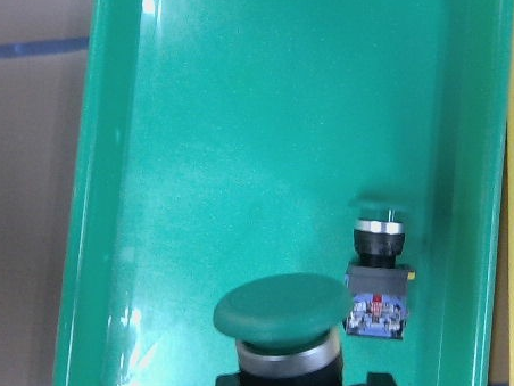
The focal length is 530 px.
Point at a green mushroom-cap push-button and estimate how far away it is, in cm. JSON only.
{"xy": [282, 311], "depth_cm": 14.1}
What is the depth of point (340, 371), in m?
0.143
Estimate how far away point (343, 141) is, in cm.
33.4
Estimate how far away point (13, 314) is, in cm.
34.8
